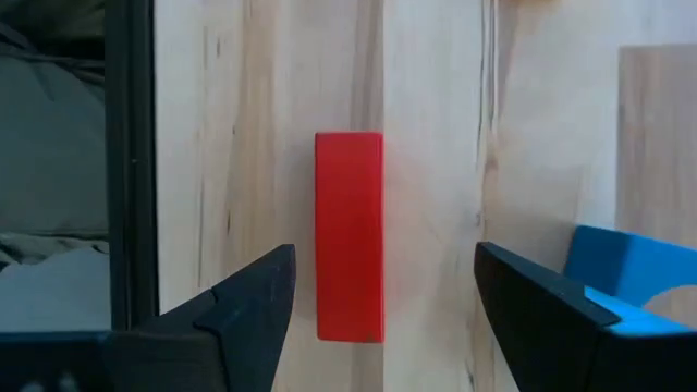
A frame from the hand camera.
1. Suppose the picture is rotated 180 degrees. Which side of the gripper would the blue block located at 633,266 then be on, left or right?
Left.
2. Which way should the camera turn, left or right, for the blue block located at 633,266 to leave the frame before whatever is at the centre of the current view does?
Left.
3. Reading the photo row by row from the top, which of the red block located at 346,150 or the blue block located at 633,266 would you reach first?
The red block.
